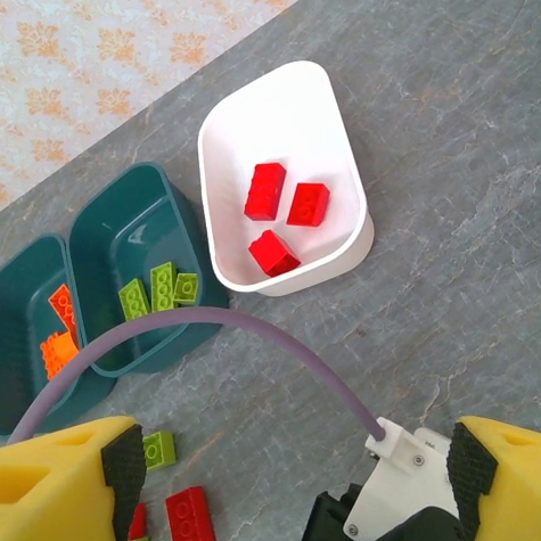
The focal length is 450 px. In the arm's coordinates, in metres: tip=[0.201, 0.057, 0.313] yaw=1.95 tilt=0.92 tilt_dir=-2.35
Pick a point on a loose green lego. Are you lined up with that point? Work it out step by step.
Loose green lego: pixel (161, 450)
Where the gripper would land if it went straight down: (474, 438)
Gap right in the image ≈ -0.296 m
Gap up in the image ≈ -0.011 m
Image right, in the arm's axes = (cos(yaw), sin(yaw)) = (cos(1.95), sin(1.95)) = (-0.370, 0.929)
Image up, in the arm's axes = (-sin(yaw), cos(yaw)) = (-0.929, -0.370)
Move = gap right * image right + gap up * image up = -0.296 * (-0.370, 0.929) + (-0.011) * (-0.929, -0.370) = (0.120, -0.271) m
New position = tip + move = (0.201, 0.057) + (0.120, -0.271) = (0.321, -0.214) m
Distance to move = sqrt(0.120^2 + (-0.271)^2) = 0.296 m
Lined up (within 0.02 m)? 0.296 >= 0.02, so no
